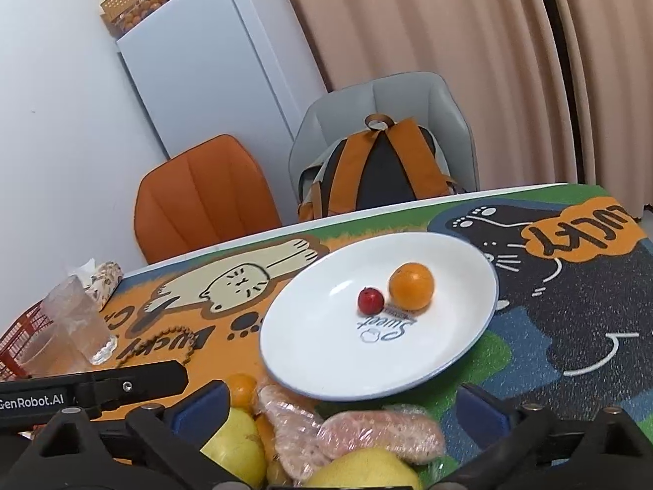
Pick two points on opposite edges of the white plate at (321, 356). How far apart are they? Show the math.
Physical size ≈ 20.0 cm
Opposite edges: (263, 360), (496, 273)
Apparent size = √((496 - 263)² + (360 - 273)²) = 249 px
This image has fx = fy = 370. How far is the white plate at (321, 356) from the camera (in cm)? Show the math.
Distance from the camera = focal length × physical size / apparent size = 370 × 20.0 / 249 = 29.7 cm
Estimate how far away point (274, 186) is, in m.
1.194
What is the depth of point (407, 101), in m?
0.777
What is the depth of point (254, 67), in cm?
97.0
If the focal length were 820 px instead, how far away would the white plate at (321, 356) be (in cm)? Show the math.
Distance from the camera = focal length × physical size / apparent size = 820 × 20.0 / 249 = 65.9 cm
